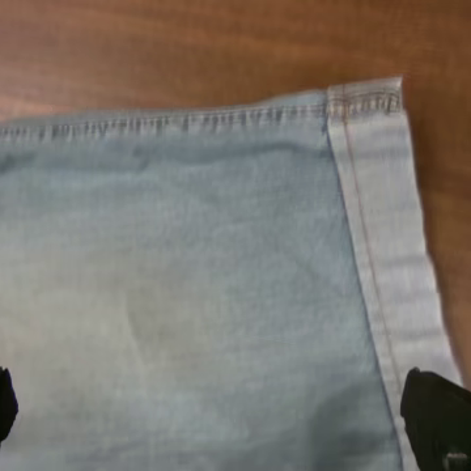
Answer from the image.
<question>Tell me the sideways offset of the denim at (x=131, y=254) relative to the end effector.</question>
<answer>4.4 cm left</answer>
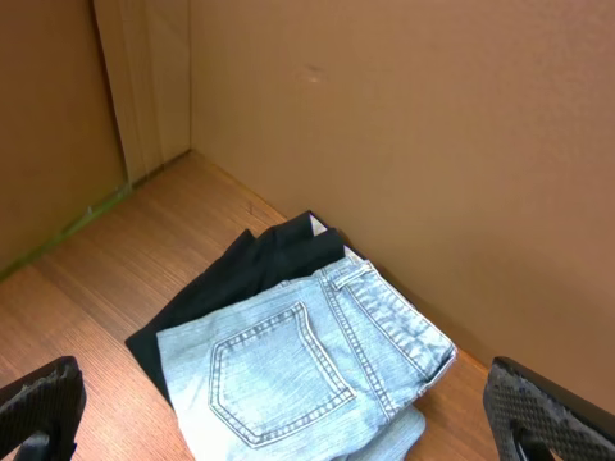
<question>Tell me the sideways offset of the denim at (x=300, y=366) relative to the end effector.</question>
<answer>1.3 cm right</answer>
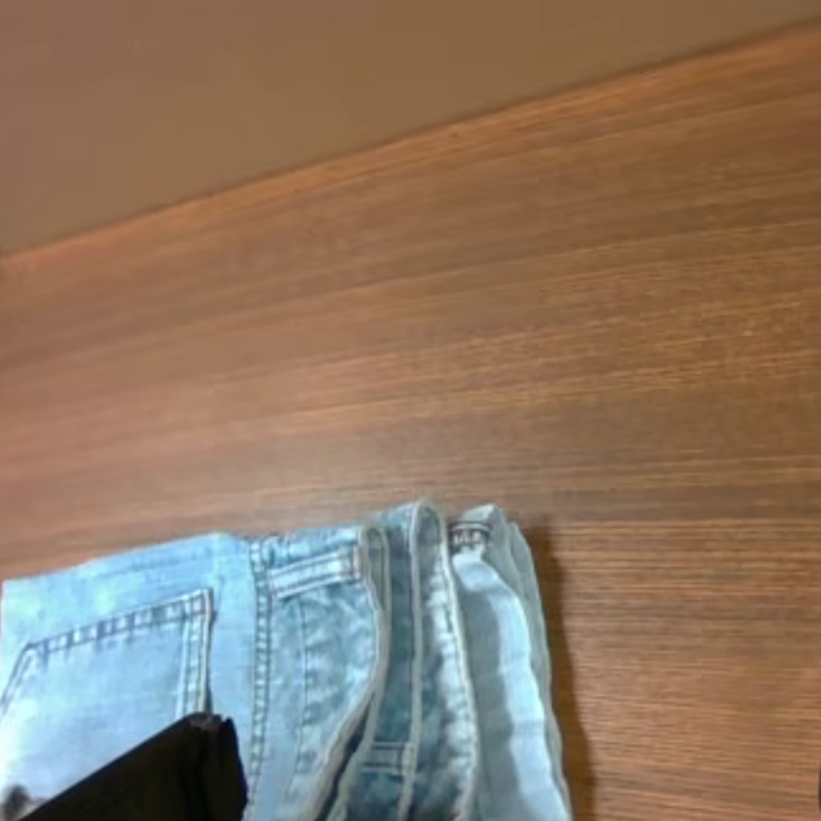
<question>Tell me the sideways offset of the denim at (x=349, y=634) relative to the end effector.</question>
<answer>7.4 cm left</answer>
